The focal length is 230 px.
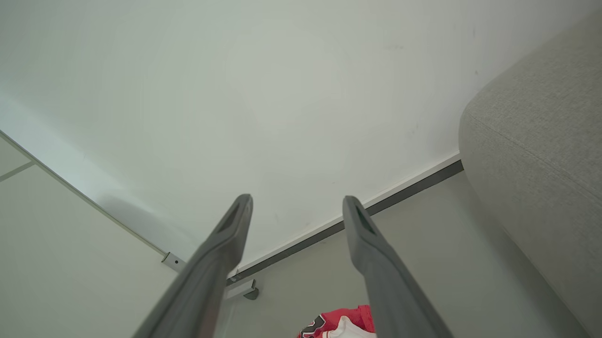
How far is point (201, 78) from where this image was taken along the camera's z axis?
24.99 inches

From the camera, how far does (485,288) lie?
45.7cm

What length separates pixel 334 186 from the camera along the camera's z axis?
0.791m

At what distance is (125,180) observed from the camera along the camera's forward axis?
2.886 ft

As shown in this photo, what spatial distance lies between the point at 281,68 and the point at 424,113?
0.407 m

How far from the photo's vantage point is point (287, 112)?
26.16 inches

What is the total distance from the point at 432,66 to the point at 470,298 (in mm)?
543

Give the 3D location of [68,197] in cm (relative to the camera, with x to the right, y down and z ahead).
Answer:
(-76.2, 3.7, 73.0)

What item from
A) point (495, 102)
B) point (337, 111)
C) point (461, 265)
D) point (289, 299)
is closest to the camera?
point (495, 102)

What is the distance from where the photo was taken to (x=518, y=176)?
26.6 centimetres

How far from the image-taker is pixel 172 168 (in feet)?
2.695

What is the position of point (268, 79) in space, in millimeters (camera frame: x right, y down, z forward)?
(-84, -292, 619)

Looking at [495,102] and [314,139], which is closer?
[495,102]

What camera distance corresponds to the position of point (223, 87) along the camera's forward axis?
0.644m

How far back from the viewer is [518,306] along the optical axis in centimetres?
40.0

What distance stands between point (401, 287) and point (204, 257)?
0.202 ft

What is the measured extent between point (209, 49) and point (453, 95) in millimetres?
649

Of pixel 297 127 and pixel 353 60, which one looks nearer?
pixel 353 60

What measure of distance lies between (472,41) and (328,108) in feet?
1.220

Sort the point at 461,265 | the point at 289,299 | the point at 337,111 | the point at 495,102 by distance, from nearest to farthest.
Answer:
1. the point at 495,102
2. the point at 461,265
3. the point at 337,111
4. the point at 289,299

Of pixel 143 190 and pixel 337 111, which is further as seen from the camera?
pixel 143 190

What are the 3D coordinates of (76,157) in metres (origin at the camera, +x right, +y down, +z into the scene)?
(-0.838, -0.109, 0.838)

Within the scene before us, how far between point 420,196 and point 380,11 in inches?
21.16
